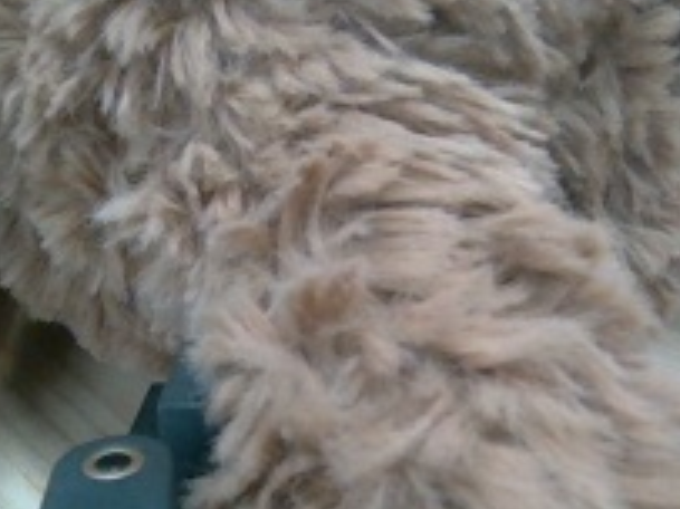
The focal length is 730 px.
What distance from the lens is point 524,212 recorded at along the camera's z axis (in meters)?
0.079

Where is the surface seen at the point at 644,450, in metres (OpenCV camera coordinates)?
(0.027, 0.017, 0.064)

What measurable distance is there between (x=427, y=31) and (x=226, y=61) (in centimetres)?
2.4

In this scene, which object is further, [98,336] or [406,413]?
[98,336]

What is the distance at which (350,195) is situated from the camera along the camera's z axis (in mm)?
80

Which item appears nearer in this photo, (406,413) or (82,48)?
(406,413)

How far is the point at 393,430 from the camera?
0.068 metres

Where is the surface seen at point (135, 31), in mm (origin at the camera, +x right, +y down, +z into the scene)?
(-24, -26, 86)

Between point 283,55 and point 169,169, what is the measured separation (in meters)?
0.019

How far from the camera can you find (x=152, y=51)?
87 mm

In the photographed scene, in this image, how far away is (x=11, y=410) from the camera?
165mm

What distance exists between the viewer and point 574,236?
0.254 ft

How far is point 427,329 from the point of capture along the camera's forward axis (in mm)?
72

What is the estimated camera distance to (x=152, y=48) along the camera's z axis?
86 millimetres

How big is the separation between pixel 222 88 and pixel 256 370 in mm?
33

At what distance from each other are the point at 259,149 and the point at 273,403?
29mm

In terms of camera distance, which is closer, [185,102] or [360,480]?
[360,480]

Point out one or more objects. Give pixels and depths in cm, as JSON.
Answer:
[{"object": "thick brown limb", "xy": [450, 453], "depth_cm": 6.5}]
